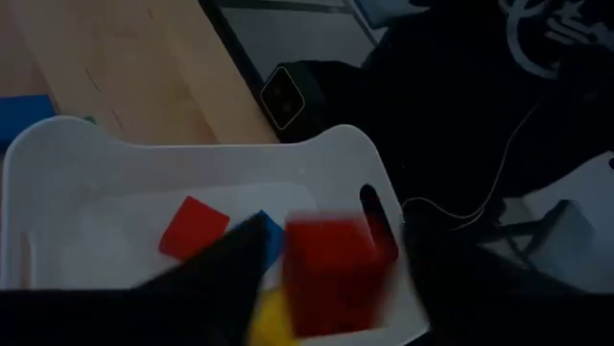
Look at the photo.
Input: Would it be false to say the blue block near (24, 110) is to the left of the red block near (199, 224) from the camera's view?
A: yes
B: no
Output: B
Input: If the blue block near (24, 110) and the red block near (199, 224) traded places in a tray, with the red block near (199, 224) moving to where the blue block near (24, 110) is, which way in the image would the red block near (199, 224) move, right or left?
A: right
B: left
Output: B
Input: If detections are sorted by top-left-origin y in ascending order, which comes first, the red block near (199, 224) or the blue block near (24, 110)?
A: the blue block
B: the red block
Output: A
